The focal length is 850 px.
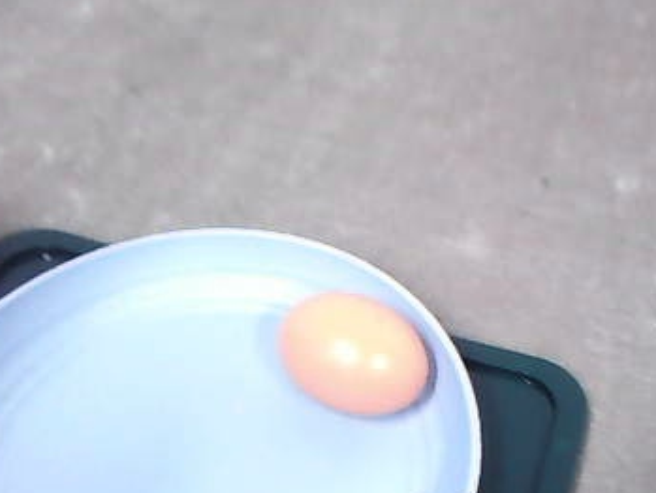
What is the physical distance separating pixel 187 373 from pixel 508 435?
0.128 metres

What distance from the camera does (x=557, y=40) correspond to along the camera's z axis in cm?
50.4

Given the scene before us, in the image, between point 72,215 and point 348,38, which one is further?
point 348,38

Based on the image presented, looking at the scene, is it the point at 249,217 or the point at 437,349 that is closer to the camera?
the point at 437,349

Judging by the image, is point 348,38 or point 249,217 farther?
point 348,38

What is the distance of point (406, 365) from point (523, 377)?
0.060m

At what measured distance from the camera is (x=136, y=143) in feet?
1.498

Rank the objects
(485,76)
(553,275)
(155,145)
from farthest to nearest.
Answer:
1. (485,76)
2. (155,145)
3. (553,275)

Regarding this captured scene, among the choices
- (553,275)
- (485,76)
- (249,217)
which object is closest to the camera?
(553,275)

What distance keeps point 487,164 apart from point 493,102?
0.169ft

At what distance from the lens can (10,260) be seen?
1.298 ft

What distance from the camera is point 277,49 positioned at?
0.509 m

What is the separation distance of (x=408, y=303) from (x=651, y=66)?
0.252 metres

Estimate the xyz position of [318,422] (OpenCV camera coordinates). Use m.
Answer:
(-0.004, 0.067, 0.322)

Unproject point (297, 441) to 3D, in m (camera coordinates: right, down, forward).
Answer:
(-0.012, 0.073, 0.318)

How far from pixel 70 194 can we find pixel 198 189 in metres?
0.060

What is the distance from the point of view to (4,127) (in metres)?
0.471

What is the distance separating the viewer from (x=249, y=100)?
47.8 centimetres

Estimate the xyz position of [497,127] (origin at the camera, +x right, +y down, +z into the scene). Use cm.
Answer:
(9.0, -6.4, 45.2)

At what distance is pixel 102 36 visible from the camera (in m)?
0.524

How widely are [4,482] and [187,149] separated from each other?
196 millimetres

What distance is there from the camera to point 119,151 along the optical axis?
45.3 cm

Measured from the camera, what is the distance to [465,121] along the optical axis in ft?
1.500
